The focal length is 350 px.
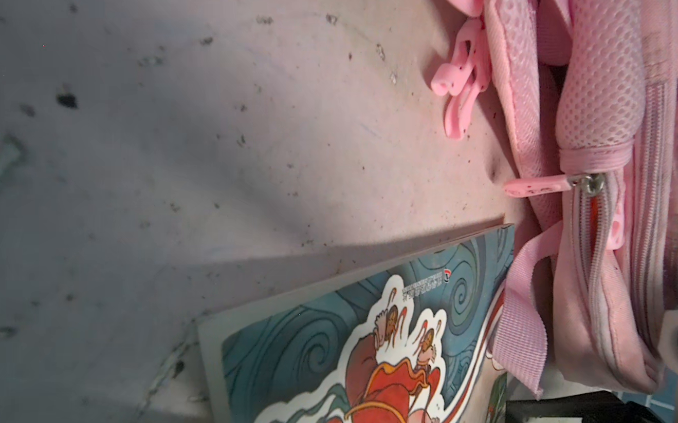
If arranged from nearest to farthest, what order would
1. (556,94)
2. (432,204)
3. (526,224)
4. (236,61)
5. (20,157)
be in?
(20,157), (236,61), (432,204), (556,94), (526,224)

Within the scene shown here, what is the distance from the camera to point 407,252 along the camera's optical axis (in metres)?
0.135

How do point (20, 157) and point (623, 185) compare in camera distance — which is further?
point (623, 185)

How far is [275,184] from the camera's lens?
0.098 meters

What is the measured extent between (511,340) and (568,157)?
0.096 meters

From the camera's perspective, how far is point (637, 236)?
0.571 ft

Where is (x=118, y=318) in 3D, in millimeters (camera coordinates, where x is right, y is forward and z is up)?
(-46, 76, -22)

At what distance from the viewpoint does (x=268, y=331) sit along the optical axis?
3.44 inches

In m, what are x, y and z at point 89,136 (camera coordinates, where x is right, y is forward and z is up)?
(-0.047, 0.074, 0.012)

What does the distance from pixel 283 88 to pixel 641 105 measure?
15.2 cm

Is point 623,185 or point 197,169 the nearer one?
point 197,169

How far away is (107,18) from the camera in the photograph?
77 millimetres

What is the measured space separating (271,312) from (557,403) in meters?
0.214

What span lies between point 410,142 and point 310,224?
5.3cm

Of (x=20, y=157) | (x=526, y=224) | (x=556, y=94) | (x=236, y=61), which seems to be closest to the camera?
(x=20, y=157)

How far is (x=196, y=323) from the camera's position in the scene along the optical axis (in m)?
0.085

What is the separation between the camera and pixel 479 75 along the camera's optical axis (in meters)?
0.142

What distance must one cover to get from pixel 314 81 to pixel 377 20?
33 mm

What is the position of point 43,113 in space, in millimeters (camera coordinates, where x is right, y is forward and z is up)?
(-52, 70, 15)

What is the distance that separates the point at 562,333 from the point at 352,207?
0.179 m

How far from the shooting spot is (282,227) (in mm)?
100

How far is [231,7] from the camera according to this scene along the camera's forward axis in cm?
9.1

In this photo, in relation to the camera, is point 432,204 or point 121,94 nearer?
point 121,94
